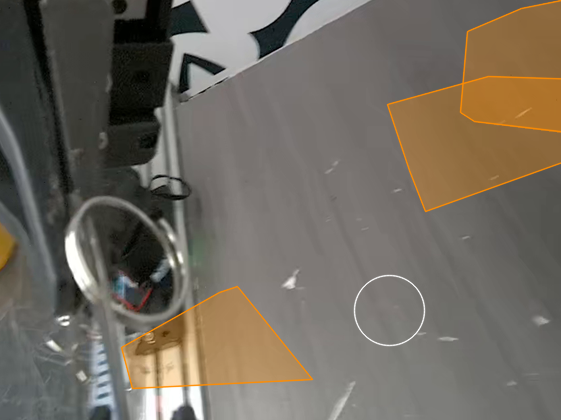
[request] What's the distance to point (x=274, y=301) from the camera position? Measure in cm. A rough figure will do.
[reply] 45 centimetres
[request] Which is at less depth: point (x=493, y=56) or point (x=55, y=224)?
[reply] point (x=55, y=224)
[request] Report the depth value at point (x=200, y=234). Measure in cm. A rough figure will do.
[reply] 52 centimetres
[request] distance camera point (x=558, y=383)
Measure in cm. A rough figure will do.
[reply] 37 centimetres
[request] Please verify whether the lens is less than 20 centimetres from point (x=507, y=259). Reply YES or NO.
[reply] NO
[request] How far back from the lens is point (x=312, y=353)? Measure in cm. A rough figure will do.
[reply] 42 centimetres
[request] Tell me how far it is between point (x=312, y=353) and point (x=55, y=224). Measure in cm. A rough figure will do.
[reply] 35 centimetres
